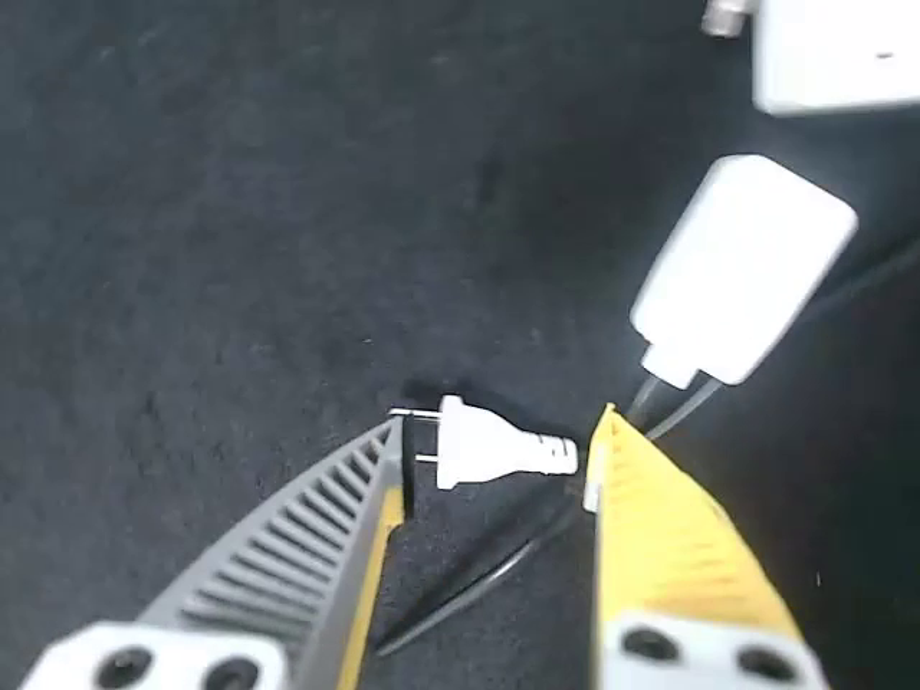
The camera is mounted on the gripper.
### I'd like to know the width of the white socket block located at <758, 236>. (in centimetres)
3.4 centimetres

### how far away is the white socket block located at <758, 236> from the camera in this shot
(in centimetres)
15.2 centimetres

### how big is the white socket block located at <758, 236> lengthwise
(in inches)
2.2 inches

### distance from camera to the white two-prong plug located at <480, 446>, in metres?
0.177 metres

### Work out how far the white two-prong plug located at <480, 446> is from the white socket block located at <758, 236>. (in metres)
0.086 metres

